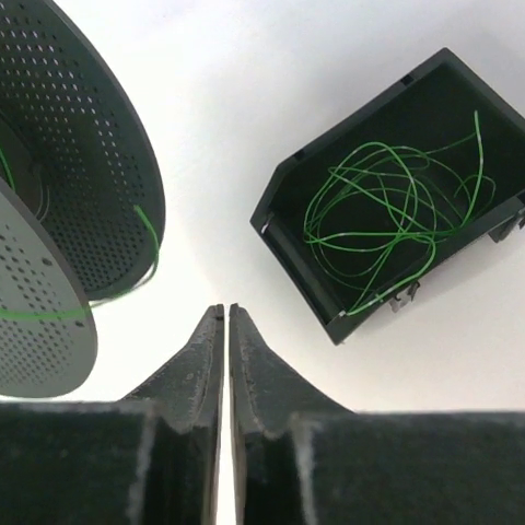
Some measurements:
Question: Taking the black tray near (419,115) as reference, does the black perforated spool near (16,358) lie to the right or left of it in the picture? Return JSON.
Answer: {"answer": "left"}

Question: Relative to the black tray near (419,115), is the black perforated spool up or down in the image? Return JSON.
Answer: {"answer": "down"}

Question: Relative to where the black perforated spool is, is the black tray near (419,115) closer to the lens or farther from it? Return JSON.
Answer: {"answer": "farther"}

